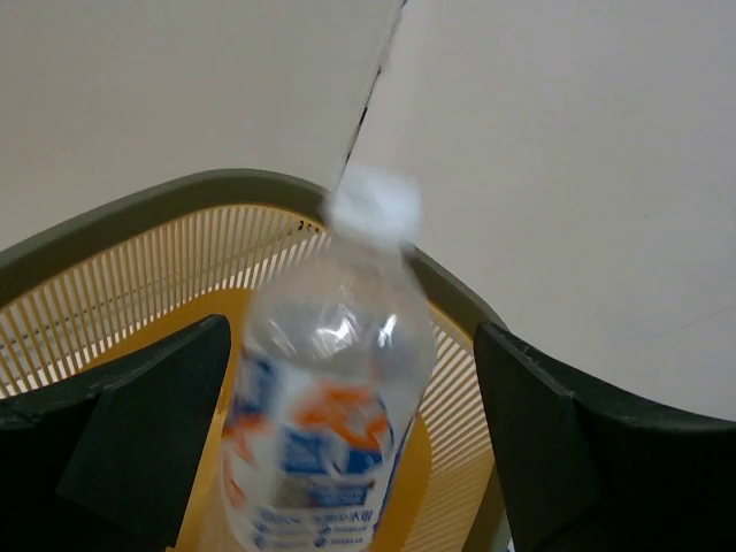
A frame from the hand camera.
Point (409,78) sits 23 inches from the camera.
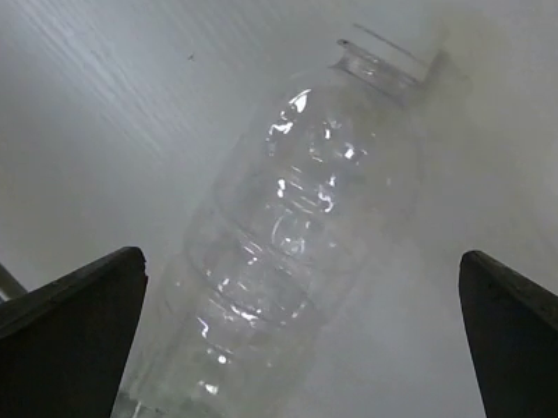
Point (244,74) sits 9 inches from the camera.
